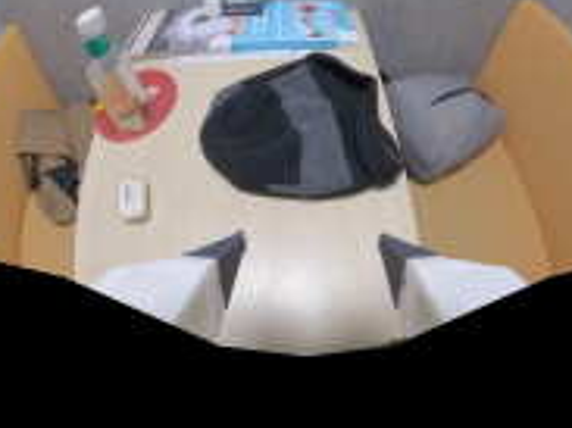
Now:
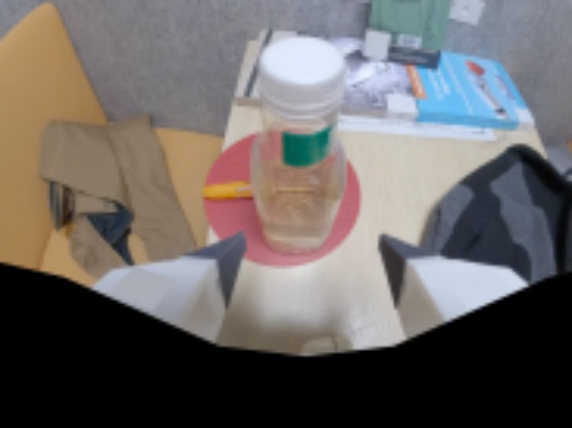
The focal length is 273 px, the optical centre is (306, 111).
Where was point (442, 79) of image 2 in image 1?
[264, 20]
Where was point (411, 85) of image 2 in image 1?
[233, 28]
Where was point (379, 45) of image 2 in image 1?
[214, 6]
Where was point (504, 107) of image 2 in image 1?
[323, 32]
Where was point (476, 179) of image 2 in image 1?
[254, 79]
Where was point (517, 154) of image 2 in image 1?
[310, 60]
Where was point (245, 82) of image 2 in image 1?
[127, 48]
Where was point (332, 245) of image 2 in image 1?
[153, 128]
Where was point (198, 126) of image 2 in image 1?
hidden
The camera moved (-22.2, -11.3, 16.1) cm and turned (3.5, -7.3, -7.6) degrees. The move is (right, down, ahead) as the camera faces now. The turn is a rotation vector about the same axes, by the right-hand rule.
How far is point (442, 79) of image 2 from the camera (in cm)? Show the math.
In image 1: (264, 20)
Lens distortion: too large to triangulate
Depth by eye ≈ 41.9 cm
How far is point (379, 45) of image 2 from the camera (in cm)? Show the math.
In image 1: (214, 6)
Lens distortion: too large to triangulate
Depth by eye ≈ 42.7 cm
